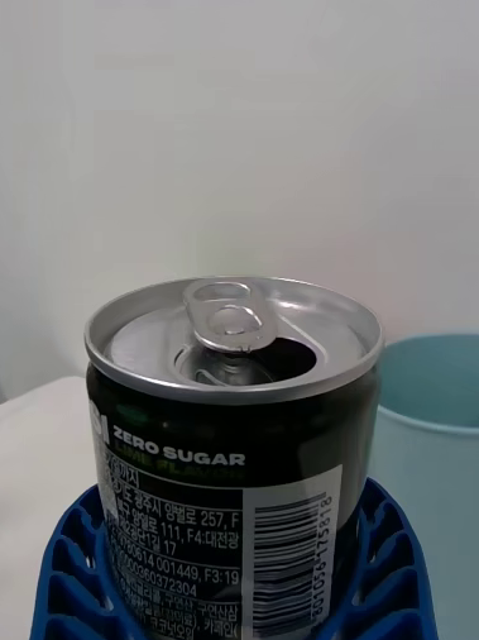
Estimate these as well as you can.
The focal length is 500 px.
Query: What's the distance from my viewpoint to the spot at (3, 392) (millimeters)? Number only.
Result: 1468
Query: What distance is the light blue bin at (469, 502) from the camera at (millimeters)? Number only.
Result: 319
Query: How much distance lies between the light blue bin at (469, 502) and the spot at (65, 349), point to point (millimeters)? Number only.
Result: 912
Query: For the spot at (65, 349) and the spot at (149, 275), which is farther from the camera?
Result: spot at (65, 349)
Query: Determine whether the spot at (171, 220) or the spot at (32, 335) is closer to the camera.
Result: spot at (171, 220)
Query: From the camera, how far is the spot at (363, 196) (millimeters)? Number only.
Result: 483
Query: What's the depth to the spot at (413, 459) (millimeters)? Number only.
Result: 328
Query: I need the actual distance from the spot at (3, 392) to the spot at (413, 459), not the on-screen one. I need it in millimeters. Number only.
Result: 1411
